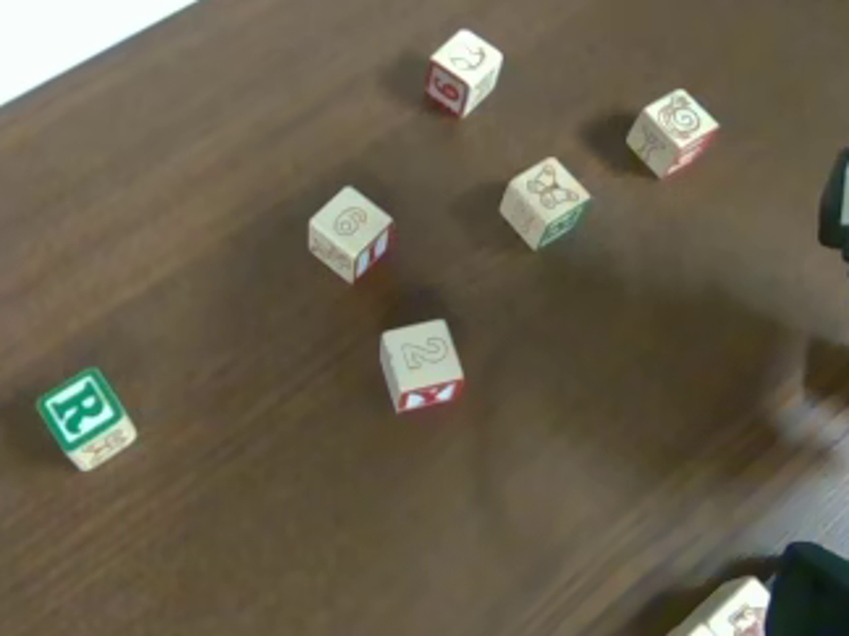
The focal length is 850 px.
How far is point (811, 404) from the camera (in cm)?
41.9
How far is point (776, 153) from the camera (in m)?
0.489
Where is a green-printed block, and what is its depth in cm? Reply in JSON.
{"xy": [90, 425], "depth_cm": 36.9}
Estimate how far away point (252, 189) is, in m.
0.463
